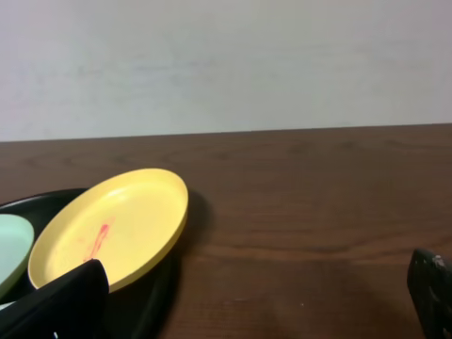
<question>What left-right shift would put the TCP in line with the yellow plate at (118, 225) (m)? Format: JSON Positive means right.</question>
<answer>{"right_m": -0.161}</answer>
